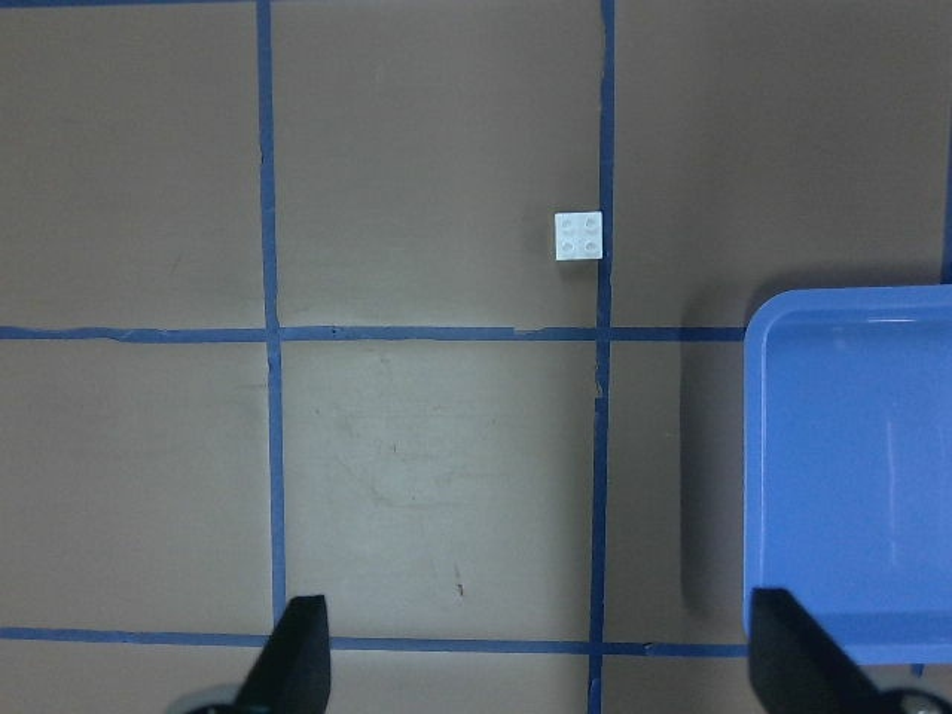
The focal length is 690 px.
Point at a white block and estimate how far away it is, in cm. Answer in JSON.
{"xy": [576, 229], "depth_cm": 46.9}
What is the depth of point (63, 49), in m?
0.491
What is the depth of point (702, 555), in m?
0.511
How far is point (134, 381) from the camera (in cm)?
51.4
